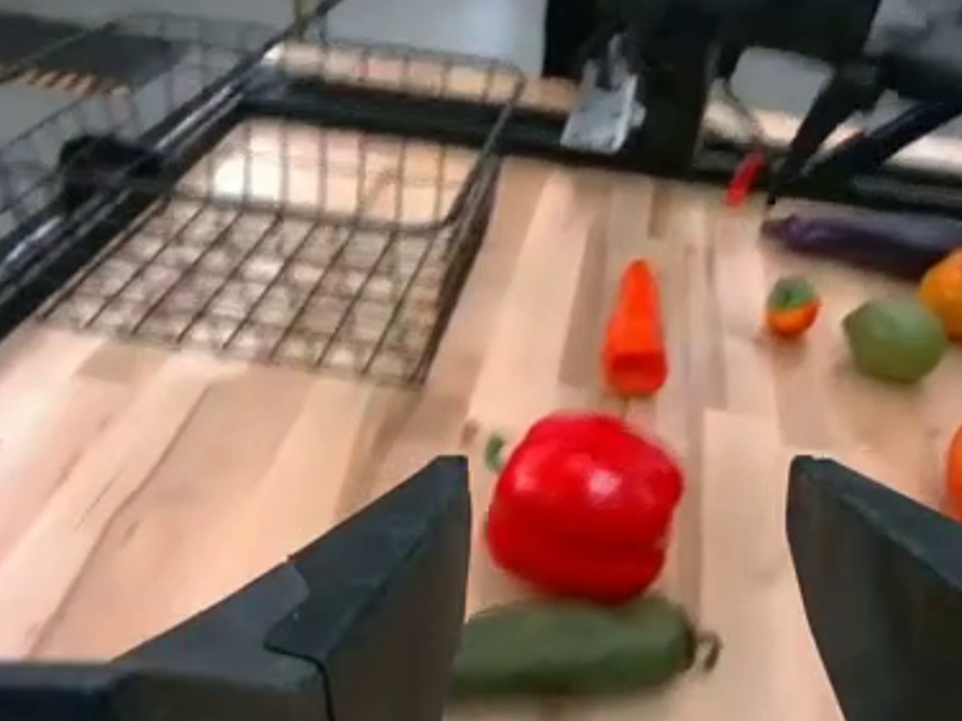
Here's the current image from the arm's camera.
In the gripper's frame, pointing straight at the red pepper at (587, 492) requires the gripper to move down.
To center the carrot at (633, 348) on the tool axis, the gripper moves 3cm to the right and 11cm down.
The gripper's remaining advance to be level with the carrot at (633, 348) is 34cm.
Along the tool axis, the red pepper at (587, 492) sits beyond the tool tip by 20cm.
